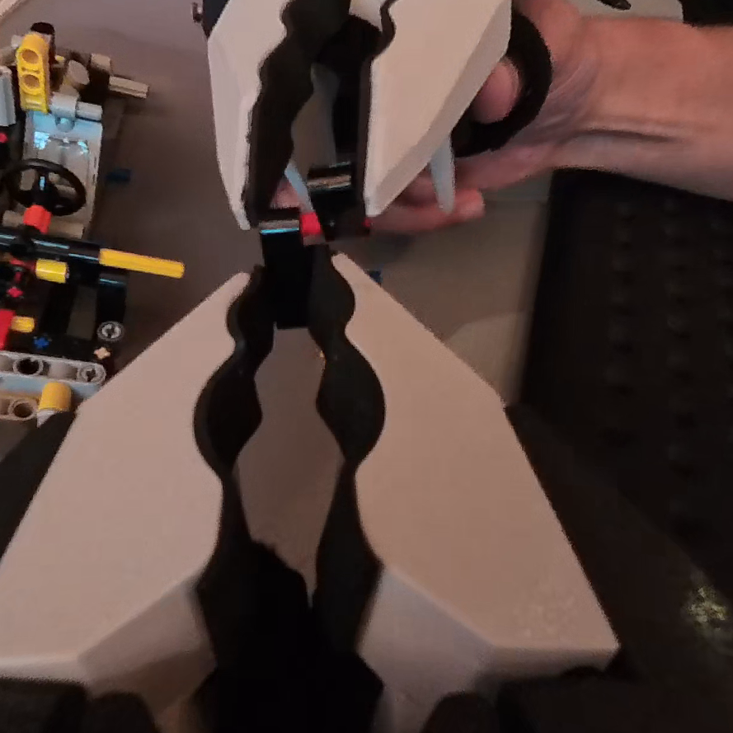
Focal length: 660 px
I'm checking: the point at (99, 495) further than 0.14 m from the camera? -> no
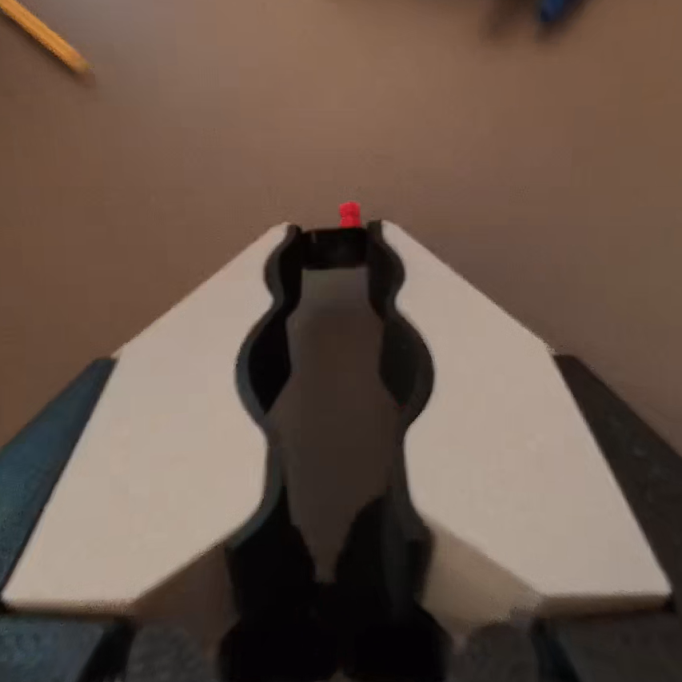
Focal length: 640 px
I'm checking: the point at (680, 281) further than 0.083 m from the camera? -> yes
